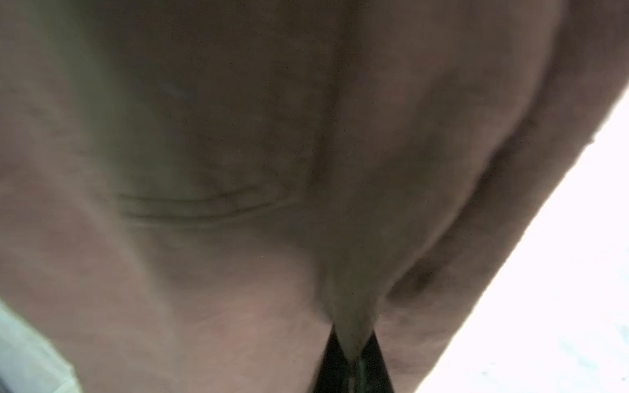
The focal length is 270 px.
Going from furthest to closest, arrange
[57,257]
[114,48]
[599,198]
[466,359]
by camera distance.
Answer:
1. [57,257]
2. [466,359]
3. [114,48]
4. [599,198]

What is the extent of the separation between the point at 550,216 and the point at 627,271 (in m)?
0.03

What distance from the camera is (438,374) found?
0.12 meters

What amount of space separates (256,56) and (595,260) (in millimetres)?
109

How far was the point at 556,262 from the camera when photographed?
0.07 metres

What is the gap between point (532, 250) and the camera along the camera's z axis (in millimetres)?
75

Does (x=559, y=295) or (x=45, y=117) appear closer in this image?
(x=559, y=295)

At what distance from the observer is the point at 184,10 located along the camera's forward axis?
7.3cm

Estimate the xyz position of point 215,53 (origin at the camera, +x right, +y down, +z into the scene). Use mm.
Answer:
(-26, -37, 77)

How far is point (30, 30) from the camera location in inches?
3.57

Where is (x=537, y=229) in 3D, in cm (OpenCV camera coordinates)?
(6.4, 0.9, 7.1)

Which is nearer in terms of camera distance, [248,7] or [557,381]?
[248,7]

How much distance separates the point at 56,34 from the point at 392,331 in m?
0.14

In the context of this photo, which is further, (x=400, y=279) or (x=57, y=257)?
(x=57, y=257)

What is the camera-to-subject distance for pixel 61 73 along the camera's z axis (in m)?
0.09

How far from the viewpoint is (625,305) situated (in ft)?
0.23

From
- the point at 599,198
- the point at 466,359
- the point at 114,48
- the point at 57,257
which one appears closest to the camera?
the point at 599,198

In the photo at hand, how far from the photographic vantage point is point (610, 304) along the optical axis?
0.07 m

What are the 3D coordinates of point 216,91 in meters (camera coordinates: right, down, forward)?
(-0.028, -0.029, 0.082)

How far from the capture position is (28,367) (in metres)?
0.39

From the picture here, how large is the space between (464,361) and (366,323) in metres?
0.05

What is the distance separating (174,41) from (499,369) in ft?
0.50

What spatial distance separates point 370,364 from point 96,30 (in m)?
0.12
